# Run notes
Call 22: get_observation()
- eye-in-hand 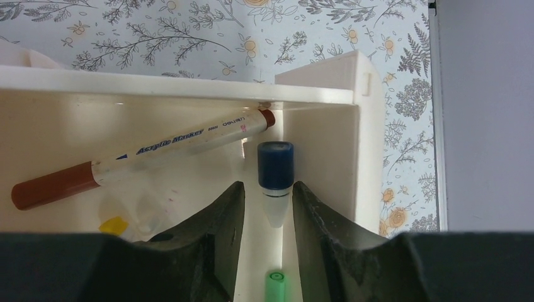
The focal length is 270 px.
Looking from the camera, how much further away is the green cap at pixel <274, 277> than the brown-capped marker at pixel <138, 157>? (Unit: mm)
45 millimetres.
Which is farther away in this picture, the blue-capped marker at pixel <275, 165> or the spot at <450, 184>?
The spot at <450, 184>.
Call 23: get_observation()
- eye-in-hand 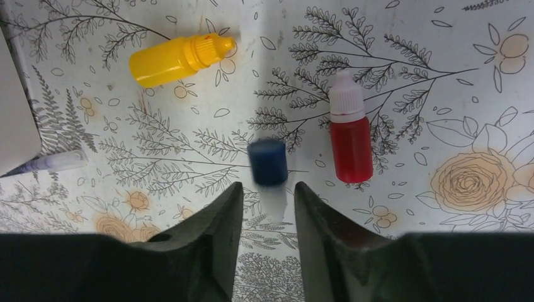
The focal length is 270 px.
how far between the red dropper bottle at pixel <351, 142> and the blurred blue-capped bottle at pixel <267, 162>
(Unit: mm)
48 millimetres.
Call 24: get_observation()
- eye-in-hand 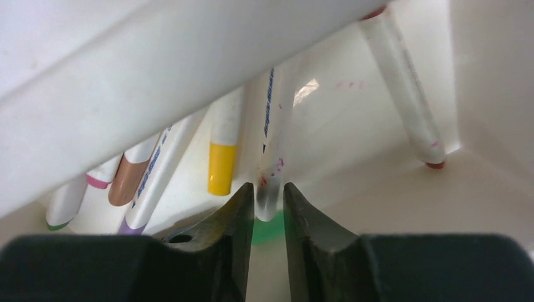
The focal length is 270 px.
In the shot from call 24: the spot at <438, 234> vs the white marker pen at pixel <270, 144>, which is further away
The white marker pen at pixel <270, 144>.
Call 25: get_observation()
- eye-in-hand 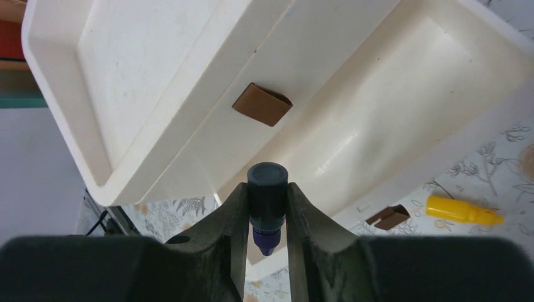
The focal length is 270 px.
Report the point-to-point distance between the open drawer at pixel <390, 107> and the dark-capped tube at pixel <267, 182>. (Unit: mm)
160 millimetres.
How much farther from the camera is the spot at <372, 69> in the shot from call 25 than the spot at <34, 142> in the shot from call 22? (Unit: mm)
128 millimetres.
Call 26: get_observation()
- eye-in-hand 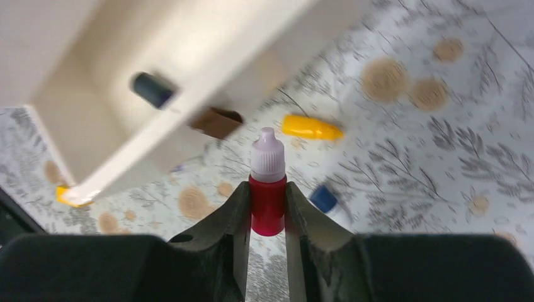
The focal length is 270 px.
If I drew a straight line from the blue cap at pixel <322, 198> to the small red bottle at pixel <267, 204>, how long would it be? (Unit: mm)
142 millimetres.
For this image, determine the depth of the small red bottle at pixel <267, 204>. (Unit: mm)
138 millimetres.
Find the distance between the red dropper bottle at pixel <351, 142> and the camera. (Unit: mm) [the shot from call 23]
141 millimetres.
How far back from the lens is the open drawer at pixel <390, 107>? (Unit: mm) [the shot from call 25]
234 millimetres.
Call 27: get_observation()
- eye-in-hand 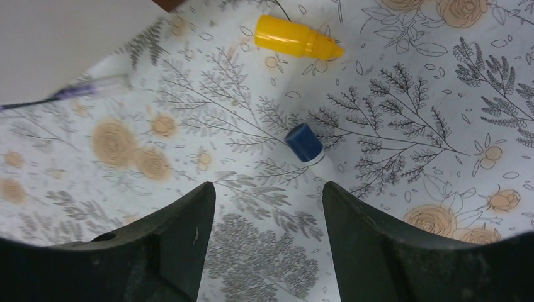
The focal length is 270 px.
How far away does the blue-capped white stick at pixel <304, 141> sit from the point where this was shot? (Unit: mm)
196 millimetres.
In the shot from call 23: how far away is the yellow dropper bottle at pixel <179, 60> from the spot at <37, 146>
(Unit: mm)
170 millimetres.
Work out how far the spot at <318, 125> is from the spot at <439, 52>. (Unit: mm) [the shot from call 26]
120 millimetres.
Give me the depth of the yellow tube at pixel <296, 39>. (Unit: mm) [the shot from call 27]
179 millimetres.
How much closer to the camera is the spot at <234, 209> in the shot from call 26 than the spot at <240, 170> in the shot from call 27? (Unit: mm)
131 millimetres.
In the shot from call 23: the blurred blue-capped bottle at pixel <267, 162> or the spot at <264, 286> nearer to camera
The blurred blue-capped bottle at pixel <267, 162>.
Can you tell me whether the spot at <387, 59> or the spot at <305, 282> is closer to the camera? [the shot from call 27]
The spot at <387, 59>.
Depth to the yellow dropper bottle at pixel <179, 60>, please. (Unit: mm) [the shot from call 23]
143 millimetres.
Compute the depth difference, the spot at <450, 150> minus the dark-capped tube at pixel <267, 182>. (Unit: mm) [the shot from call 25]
24 millimetres.
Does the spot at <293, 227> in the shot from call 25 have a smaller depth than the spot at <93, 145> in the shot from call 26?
Yes.
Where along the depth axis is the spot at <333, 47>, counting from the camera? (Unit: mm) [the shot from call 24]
141 millimetres.
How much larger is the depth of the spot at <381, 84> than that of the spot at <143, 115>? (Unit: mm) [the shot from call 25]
59 millimetres.
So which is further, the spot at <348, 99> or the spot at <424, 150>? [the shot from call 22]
The spot at <424, 150>.
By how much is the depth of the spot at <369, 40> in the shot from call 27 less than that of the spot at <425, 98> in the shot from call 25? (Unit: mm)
29 millimetres.
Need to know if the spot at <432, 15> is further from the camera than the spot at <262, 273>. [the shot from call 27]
No.
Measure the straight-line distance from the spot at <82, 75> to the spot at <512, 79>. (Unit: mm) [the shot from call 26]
378 millimetres.
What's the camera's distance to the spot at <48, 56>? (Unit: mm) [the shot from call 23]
184 millimetres.
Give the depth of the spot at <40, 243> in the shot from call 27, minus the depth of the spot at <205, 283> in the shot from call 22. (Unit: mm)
237 millimetres.
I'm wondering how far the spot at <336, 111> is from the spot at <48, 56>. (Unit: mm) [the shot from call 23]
195 millimetres.
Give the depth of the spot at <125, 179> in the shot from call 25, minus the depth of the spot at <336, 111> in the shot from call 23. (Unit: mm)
33 millimetres.
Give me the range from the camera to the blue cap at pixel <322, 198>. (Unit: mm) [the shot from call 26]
268 millimetres.
